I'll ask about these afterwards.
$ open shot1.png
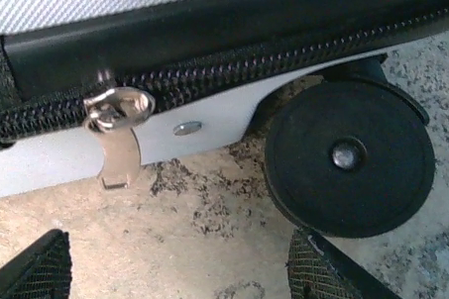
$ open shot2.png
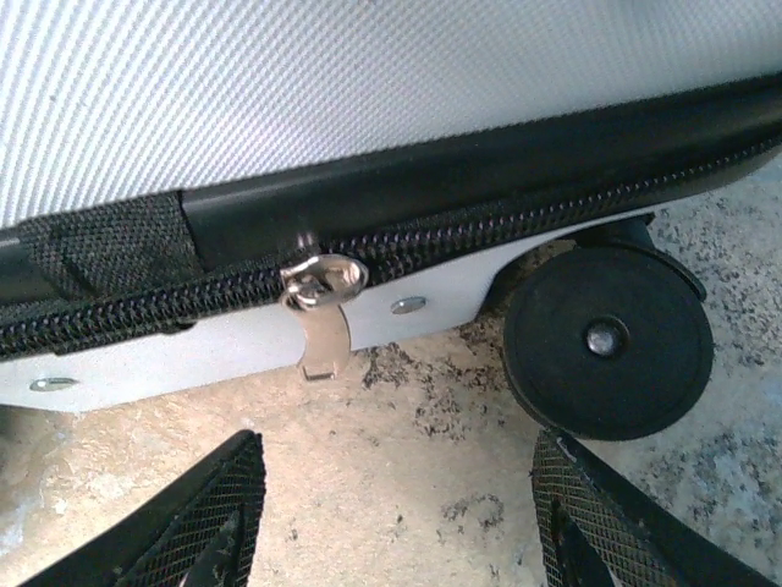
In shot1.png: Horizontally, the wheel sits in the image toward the right.
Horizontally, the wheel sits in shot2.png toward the right.
